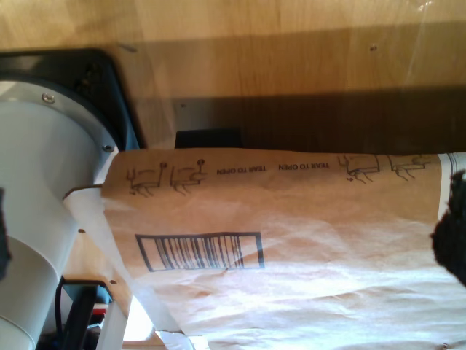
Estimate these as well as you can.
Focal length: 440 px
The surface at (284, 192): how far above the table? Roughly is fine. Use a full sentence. The surface at (284, 192) is 93 mm above the table.
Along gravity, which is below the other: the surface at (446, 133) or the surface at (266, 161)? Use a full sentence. The one that's lower is the surface at (446, 133).
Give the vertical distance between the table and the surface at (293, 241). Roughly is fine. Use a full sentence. Relative to the table, the height of the surface at (293, 241) is 101 mm.
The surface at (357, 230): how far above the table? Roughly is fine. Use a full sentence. Relative to the table, the height of the surface at (357, 230) is 99 mm.
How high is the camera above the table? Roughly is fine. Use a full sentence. The lens's height over the table is 253 mm.
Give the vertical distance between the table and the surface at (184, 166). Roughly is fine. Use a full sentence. Relative to the table, the height of the surface at (184, 166) is 79 mm.
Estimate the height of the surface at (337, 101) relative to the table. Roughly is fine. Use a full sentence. Relative to the table, the height of the surface at (337, 101) is 0 mm.
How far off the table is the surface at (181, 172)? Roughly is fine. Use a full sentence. The surface at (181, 172) is 83 mm above the table.
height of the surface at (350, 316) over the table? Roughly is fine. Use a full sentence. Measured up from the table, the surface at (350, 316) is at 73 mm.
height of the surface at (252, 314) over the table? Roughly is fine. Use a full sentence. The surface at (252, 314) is 73 mm above the table.
